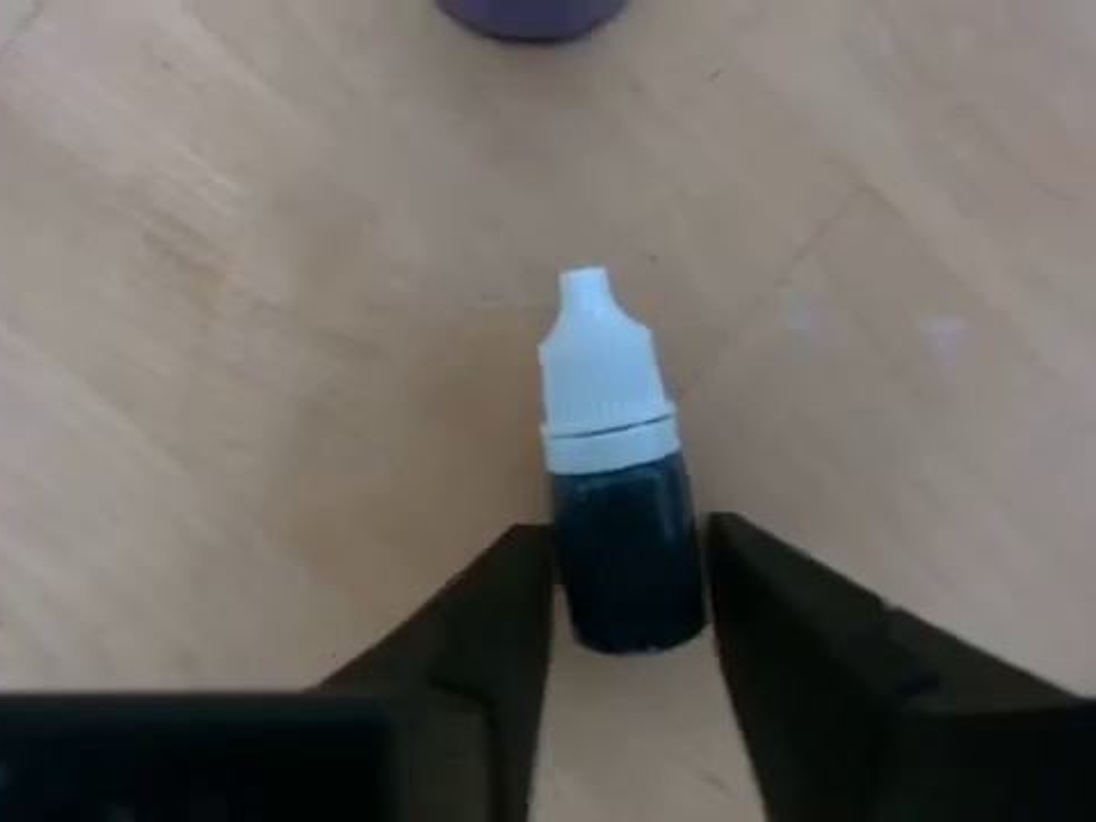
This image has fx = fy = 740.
Operator: Depth of the blue bottle @ (629, 558) from the viewer? No need to be exact.
Robot: about 9 centimetres
Operator: Check whether the blue bottle @ (629, 558) measures more than 4 centimetres from side to side. Yes or no?
Robot: no
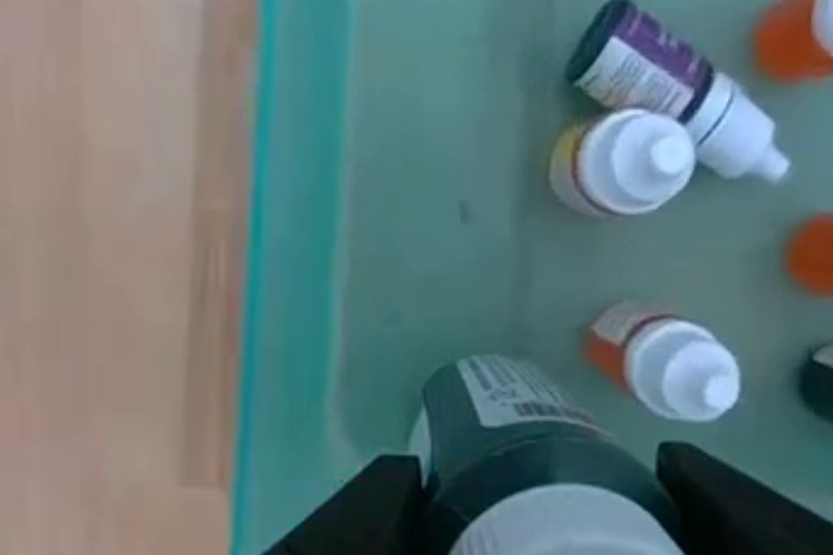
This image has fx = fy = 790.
Operator: Depth of the tiny white-capped bottle @ (651, 349) from the viewer? No need to be exact.
Robot: about 14 centimetres
